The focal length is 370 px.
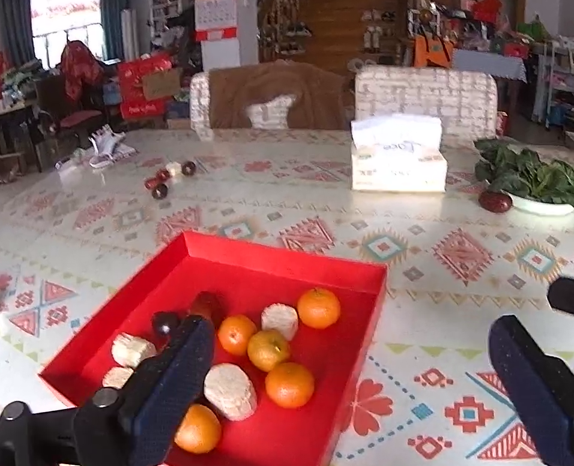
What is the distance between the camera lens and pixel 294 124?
1021mm

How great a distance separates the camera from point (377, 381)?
0.875 feet

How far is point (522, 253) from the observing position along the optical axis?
0.373 m

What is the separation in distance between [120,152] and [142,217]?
0.392 metres

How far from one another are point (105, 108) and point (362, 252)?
3.786 meters

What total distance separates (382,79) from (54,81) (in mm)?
3366

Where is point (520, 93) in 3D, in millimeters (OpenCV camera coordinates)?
(2616, -1604, 3386)

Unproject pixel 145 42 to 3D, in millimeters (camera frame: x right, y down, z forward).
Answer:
(-2954, -3653, 6240)

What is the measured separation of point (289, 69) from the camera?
98.6cm

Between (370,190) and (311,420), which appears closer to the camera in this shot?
(311,420)

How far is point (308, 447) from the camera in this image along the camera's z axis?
0.224 metres

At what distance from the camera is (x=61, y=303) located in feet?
1.234

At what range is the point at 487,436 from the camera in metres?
0.205

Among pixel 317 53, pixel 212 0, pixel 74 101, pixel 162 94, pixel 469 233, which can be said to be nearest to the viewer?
pixel 469 233

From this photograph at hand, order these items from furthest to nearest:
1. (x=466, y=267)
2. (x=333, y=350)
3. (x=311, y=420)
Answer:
(x=466, y=267) > (x=333, y=350) > (x=311, y=420)

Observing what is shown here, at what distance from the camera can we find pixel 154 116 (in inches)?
105.24

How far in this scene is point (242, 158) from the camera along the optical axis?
2.307 ft

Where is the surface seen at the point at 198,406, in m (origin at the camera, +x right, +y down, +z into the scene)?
(-0.065, 0.118, 0.230)

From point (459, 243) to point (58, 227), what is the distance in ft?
1.992

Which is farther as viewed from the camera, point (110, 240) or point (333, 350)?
point (110, 240)

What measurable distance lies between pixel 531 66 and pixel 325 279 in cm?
426.2

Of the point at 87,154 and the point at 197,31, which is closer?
the point at 87,154

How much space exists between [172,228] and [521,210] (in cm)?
49.9
